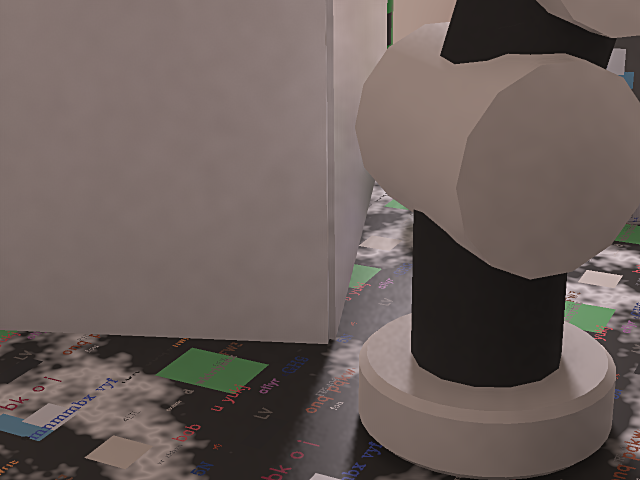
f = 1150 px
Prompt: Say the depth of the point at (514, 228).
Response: 47.8 cm

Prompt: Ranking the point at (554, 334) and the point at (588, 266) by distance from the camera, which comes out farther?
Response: the point at (588, 266)

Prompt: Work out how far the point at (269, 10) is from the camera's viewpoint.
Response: 58.7 cm

